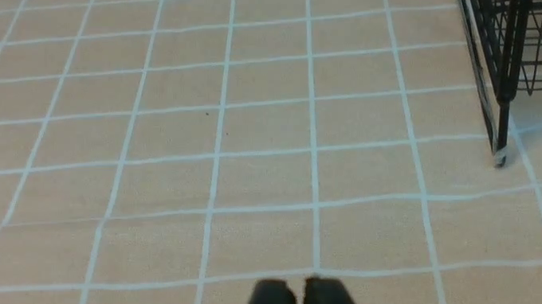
Quick one: the spot at pixel [49, 247] nearer the lens than the spot at pixel [532, 66]?

Yep

What's the depth to the spot at pixel [46, 251]? Give it in centimetres. No need to be exact. Number only.

32

How far does the camera sit from the spot at pixel [402, 62]? Give it in centimetres. No need to be exact. Number only.

40

How much larger is the depth of the spot at pixel [304, 110] than that of the spot at pixel [537, 257]? Give it in centimetres. No need to be exact. Number only.

9

Looking at this photo, what's the depth of the spot at pixel [213, 5]? Give it in centimetres. No need to be exact. Number only.

47

Any idea how far the spot at pixel [213, 5] is from the spot at pixel [46, 251]? Give it in centimetres. No need to be exact. Number only.

21

What is the direct line distance between the spot at pixel [304, 110] and the spot at pixel [537, 257]? Give it in centimetres. No need to be exact. Number only.

14

